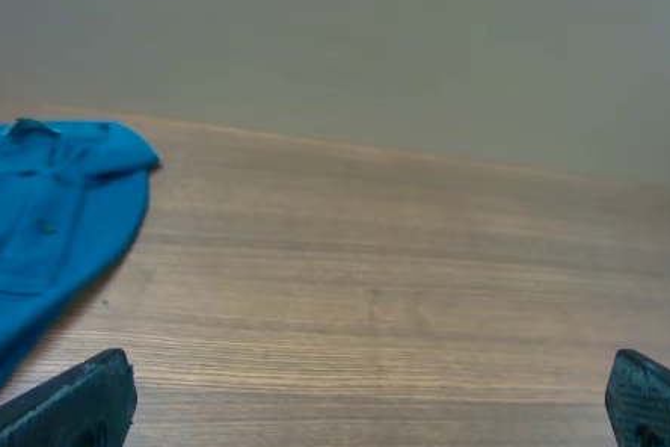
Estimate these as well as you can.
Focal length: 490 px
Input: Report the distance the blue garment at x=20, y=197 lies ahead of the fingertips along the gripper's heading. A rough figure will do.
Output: about 26 centimeters
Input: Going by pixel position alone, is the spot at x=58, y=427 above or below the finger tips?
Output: below
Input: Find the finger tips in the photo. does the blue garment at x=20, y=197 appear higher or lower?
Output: higher
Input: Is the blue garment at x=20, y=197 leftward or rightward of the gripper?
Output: left
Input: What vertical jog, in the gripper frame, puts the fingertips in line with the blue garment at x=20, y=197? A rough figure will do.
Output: down 9 centimeters
